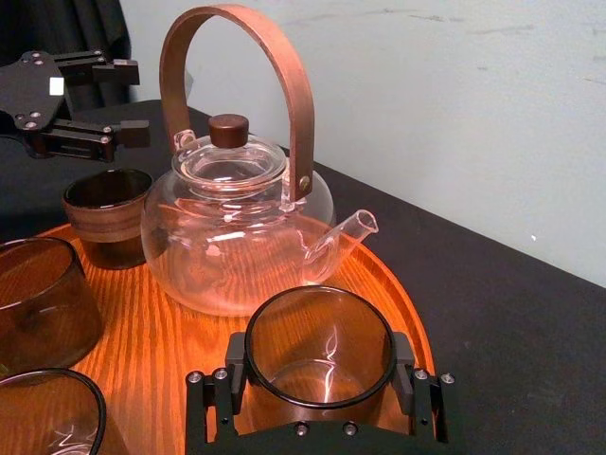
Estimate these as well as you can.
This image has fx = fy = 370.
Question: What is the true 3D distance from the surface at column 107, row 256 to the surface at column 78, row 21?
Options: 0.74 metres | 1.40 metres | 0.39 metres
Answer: 0.74 metres

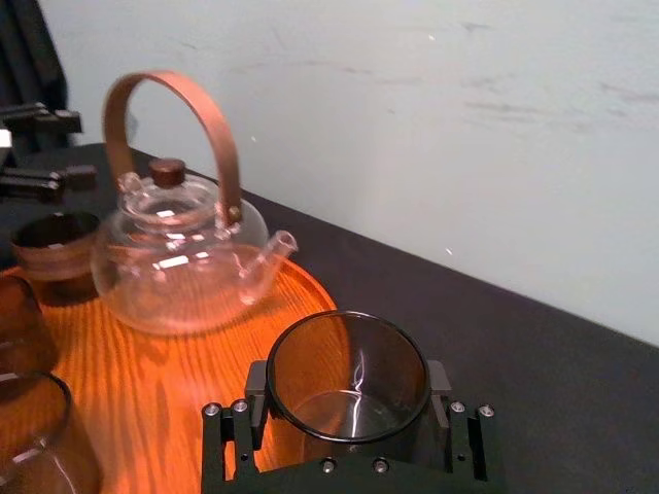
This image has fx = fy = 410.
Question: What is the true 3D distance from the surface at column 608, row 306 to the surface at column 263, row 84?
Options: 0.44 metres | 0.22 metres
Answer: 0.44 metres

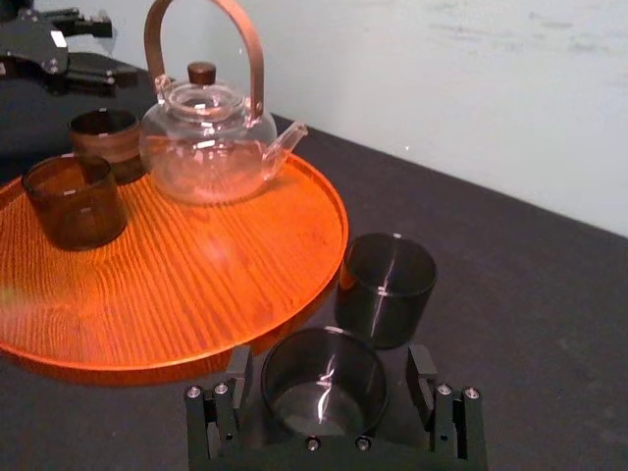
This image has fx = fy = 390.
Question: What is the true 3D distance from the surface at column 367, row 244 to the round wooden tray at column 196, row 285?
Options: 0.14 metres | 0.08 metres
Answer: 0.14 metres

